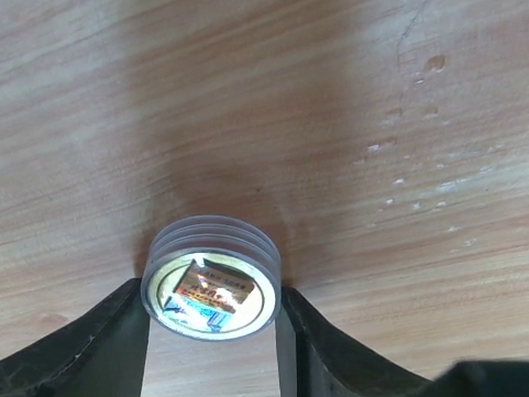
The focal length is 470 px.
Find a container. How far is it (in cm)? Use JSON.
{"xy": [210, 282], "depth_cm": 12.6}
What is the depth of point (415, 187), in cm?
12.1
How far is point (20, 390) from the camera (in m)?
0.066
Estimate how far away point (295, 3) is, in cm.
9.3
